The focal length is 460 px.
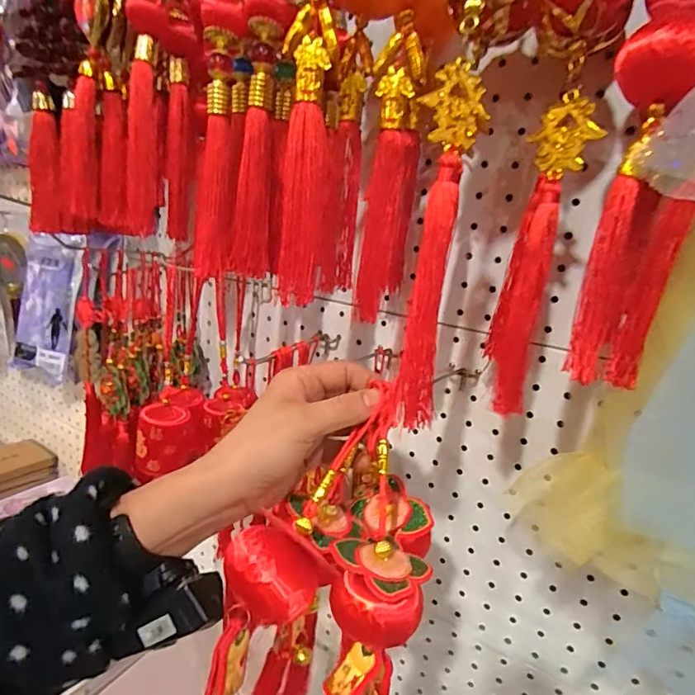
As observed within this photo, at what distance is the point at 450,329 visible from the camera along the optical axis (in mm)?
421

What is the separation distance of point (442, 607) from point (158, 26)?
59.8cm

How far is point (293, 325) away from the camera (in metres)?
0.512

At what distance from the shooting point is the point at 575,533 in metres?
0.387

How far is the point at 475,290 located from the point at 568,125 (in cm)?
15.4

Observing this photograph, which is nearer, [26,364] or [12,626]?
[12,626]

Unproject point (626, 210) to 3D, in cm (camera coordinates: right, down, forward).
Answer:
(13.7, -6.7, 22.8)

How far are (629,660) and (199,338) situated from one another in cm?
54.1

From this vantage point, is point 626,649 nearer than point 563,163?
No

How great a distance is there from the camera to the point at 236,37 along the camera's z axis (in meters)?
0.338

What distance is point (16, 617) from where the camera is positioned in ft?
0.832

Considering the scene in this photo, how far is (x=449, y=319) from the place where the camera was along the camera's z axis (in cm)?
42.0

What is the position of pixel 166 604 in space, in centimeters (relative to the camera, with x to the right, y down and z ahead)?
(-10.7, 15.2, 27.4)

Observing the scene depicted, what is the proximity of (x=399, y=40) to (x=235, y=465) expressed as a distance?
0.937 feet

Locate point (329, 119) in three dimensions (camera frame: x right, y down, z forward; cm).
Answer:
(-1.6, -20.6, 42.0)

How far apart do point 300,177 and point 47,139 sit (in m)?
0.367

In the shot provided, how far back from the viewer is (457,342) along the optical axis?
420mm

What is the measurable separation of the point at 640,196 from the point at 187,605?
1.085 ft

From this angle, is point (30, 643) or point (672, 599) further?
point (30, 643)

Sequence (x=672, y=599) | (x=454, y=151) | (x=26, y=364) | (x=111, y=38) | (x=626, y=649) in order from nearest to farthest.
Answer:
(x=672, y=599) < (x=454, y=151) < (x=626, y=649) < (x=111, y=38) < (x=26, y=364)

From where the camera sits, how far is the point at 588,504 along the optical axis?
0.381 meters

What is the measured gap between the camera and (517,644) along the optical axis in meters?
0.433

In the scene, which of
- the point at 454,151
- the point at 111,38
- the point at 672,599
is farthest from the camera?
the point at 111,38
